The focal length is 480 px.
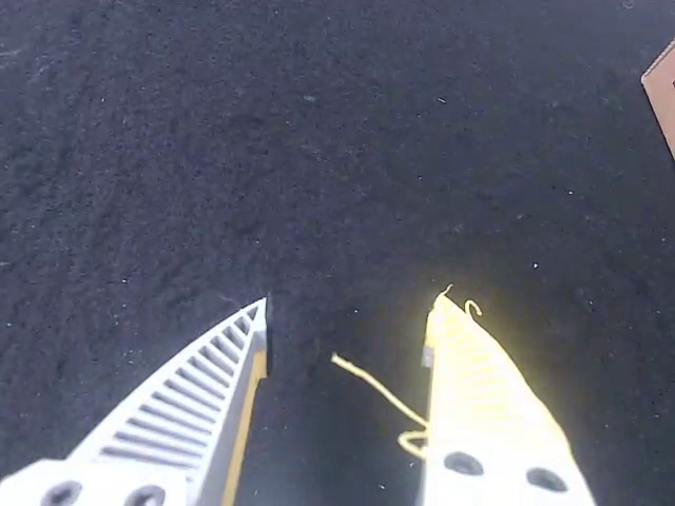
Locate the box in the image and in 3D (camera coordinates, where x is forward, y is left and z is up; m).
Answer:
[661, 91], at (0.254, -0.179, 0.083)

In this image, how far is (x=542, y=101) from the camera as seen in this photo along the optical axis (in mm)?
250

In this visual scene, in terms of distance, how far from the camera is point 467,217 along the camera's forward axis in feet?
0.704

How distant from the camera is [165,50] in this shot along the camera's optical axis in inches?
9.70

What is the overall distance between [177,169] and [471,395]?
162 millimetres

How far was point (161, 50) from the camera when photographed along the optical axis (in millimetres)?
246

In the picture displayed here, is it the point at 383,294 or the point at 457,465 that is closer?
the point at 457,465

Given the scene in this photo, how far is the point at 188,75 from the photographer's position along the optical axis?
9.44 inches

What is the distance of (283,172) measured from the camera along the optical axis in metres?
0.216

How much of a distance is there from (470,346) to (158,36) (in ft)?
0.739

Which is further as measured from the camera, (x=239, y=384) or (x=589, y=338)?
(x=589, y=338)

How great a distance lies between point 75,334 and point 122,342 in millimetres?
17

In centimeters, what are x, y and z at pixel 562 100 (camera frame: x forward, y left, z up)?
(25.2, -12.5, 7.6)

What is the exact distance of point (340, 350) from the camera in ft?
0.595

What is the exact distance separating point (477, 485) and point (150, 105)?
0.214m

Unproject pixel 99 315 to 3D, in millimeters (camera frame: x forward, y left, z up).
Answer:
(178, 83, -25)

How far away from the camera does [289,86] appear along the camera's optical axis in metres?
0.243

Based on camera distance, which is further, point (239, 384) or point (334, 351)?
point (334, 351)
